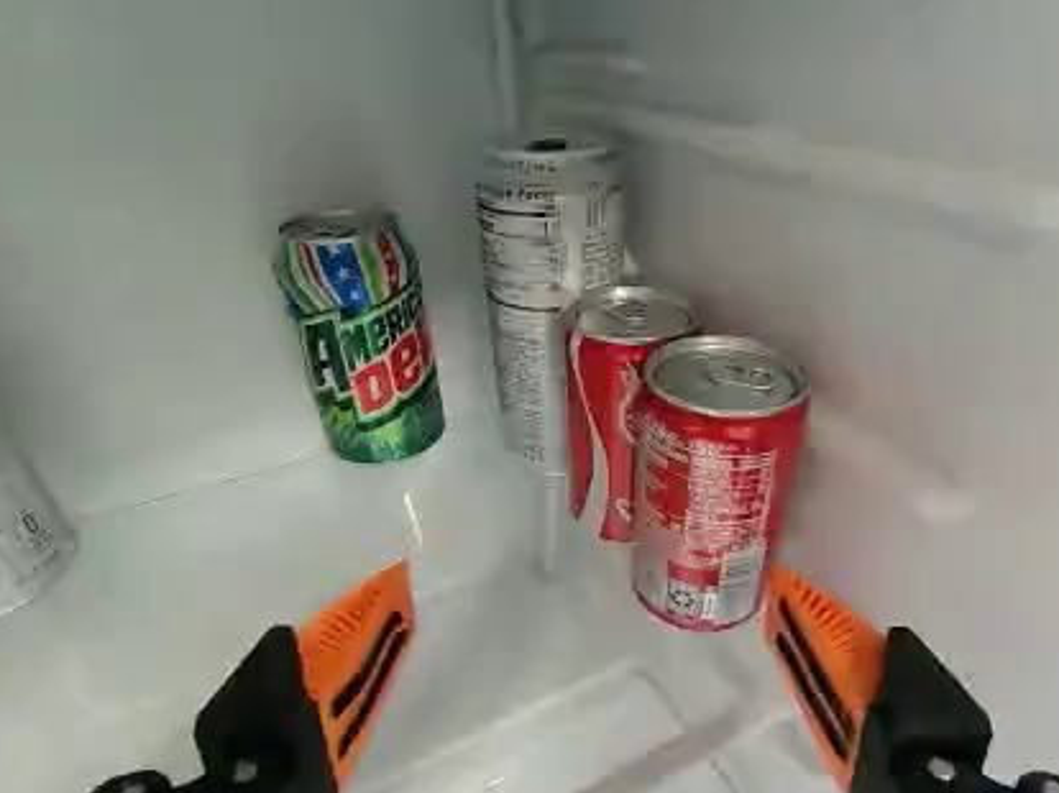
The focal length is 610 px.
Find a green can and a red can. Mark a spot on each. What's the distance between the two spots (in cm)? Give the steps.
Green can: pixel (364, 344), depth ≈ 28.7 cm
Red can: pixel (717, 489), depth ≈ 19.8 cm
Difference in the image plane ≈ 16.3 cm
Depth difference = 28.7 - 19.8 = 8.9 cm
Straight-line distance = √(difference in the image plane² + depth difference²) = √(16.3² + 8.9²) = 18.6 cm
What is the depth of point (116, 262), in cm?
26.9
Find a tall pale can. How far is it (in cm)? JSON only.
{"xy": [533, 259], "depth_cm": 25.4}
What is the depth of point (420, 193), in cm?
31.7
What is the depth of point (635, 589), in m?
0.252
